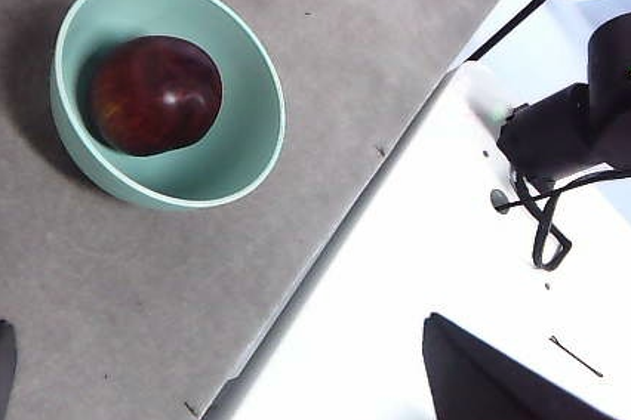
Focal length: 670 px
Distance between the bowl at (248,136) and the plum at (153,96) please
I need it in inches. Roughly 2.7 in
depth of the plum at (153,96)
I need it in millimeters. Roughly 311 mm
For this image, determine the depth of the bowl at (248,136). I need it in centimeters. Roughly 35.9 cm
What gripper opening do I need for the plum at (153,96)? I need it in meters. Roughly 0.065 m
